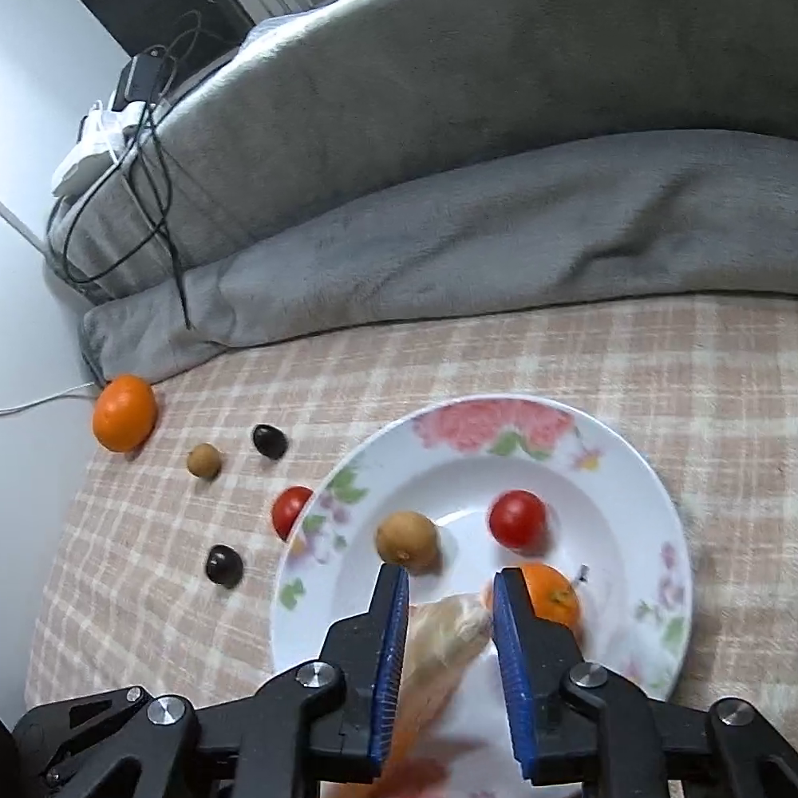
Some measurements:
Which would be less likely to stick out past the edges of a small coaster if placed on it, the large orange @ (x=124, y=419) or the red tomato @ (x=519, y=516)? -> The red tomato.
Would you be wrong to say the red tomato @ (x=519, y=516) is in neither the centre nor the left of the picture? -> No.
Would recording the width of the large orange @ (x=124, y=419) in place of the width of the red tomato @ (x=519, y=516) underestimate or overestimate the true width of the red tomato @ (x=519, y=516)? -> Overestimate.
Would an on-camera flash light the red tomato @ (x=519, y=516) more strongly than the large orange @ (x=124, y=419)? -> Yes.
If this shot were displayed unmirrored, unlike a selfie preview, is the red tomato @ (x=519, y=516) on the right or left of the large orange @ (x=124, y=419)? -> Right.
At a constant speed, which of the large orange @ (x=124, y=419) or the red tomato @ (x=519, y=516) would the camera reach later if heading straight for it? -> The large orange.
